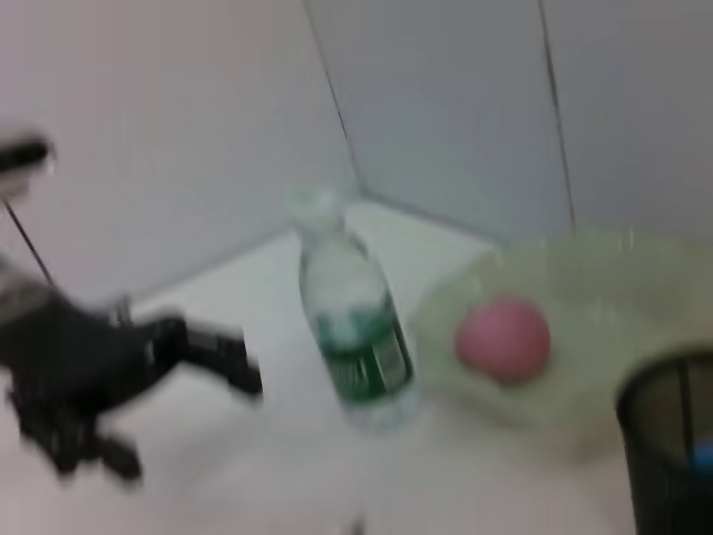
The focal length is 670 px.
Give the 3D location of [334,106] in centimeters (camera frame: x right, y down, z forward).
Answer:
(-3.7, -21.2, 87.9)

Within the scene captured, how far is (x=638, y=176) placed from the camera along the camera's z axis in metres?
0.495

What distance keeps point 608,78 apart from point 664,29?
0.059 metres

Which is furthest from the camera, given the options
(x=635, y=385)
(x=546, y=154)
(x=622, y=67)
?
(x=546, y=154)

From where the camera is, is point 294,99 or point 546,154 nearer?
point 546,154

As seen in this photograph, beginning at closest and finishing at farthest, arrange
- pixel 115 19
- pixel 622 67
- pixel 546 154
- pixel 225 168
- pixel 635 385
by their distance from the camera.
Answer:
pixel 635 385 → pixel 622 67 → pixel 546 154 → pixel 115 19 → pixel 225 168

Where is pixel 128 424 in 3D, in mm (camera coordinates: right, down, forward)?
(-204, 134, 591)

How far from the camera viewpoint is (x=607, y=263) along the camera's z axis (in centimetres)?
52.3

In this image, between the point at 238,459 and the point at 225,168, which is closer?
the point at 238,459

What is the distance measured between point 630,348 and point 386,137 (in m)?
0.419

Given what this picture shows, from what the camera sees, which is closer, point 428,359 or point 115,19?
point 428,359

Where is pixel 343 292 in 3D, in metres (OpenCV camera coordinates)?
(-0.013, 0.015, 0.430)

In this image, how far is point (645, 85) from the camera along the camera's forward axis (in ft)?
1.488

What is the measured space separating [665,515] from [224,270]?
64.7cm

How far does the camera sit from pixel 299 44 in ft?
2.728

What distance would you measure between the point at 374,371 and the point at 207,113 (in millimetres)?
471

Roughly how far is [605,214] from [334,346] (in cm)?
25.3

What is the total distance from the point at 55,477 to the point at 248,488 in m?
0.187

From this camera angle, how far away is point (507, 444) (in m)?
0.441

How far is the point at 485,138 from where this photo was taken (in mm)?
635

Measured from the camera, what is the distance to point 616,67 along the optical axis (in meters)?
0.468

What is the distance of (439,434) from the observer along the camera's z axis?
1.534ft

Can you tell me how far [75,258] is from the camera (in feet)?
2.547
